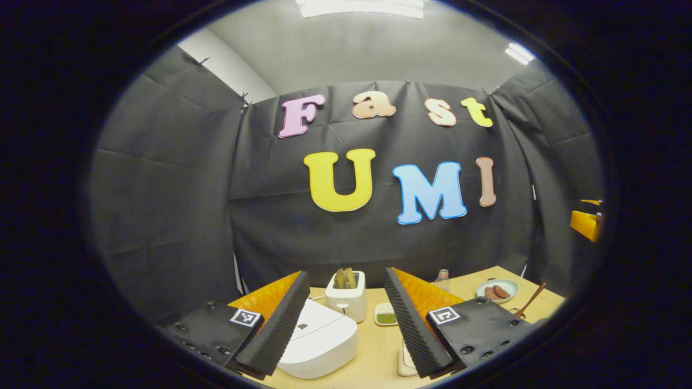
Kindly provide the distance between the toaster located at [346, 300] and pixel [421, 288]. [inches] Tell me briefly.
approx 19.6in

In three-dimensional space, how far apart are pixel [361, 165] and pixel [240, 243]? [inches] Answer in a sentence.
It comes to 34.3in.

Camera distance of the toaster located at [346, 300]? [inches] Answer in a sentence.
The depth is 19.0in.

